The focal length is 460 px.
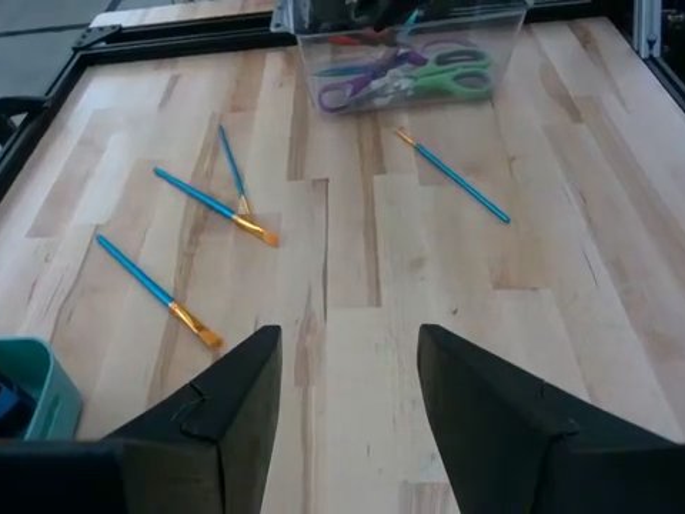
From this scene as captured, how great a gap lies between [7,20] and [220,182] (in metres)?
3.62

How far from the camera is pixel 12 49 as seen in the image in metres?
2.70

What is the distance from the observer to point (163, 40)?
2.147ft

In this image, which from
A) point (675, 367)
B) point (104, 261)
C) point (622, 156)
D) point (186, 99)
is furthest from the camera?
point (186, 99)

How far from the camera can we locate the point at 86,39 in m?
0.67

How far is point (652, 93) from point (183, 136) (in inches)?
20.53

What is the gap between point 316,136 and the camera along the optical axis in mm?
512

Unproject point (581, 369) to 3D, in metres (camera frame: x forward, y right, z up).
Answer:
(0.328, 0.164, -0.077)

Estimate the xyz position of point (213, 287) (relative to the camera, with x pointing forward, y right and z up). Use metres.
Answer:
(0.389, -0.111, -0.026)

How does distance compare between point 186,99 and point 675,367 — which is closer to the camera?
point 675,367

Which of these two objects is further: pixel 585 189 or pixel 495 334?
pixel 585 189

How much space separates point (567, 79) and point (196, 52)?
486mm

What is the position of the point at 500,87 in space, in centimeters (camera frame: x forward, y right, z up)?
(54.7, 18.0, 19.5)

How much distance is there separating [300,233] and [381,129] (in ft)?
0.55

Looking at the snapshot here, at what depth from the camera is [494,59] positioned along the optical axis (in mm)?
498

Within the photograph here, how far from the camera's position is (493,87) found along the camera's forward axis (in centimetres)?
52.4

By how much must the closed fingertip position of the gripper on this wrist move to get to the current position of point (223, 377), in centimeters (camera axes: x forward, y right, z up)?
(-3.5, -2.2, 0.0)

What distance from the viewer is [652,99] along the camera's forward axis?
20.22 inches

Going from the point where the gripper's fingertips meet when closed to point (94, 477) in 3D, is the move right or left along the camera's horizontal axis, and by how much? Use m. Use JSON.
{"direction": "left", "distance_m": 0.021}

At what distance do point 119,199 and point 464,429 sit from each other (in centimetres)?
47.0

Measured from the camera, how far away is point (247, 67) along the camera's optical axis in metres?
0.62

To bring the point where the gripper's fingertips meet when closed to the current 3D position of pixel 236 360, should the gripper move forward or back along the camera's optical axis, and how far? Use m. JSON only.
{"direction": "back", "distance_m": 0.027}

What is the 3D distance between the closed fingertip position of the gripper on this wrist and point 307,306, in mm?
266

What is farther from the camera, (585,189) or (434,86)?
(434,86)

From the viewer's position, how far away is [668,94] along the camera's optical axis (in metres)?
0.52

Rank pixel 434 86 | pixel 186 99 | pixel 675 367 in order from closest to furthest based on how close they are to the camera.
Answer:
1. pixel 675 367
2. pixel 434 86
3. pixel 186 99

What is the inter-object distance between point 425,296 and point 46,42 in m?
3.31
